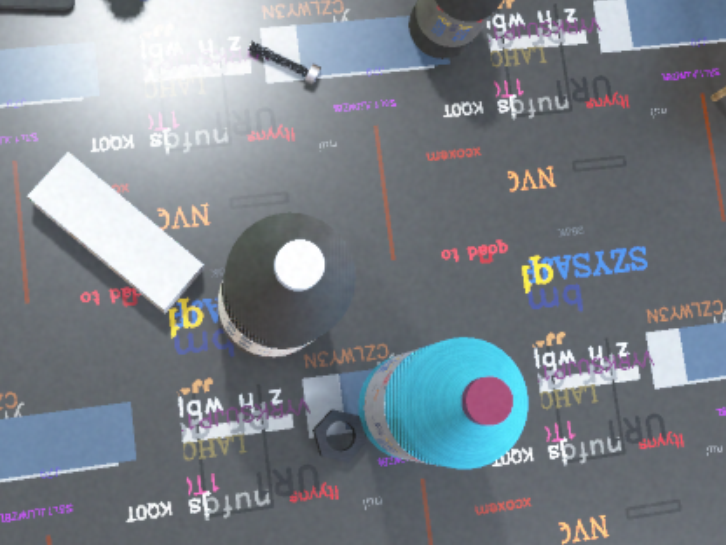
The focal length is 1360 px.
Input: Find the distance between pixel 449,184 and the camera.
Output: ~118 centimetres
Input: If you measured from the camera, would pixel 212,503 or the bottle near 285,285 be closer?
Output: The bottle near 285,285
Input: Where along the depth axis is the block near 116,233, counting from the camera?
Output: ~110 centimetres
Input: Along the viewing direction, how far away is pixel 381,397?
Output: ~101 centimetres
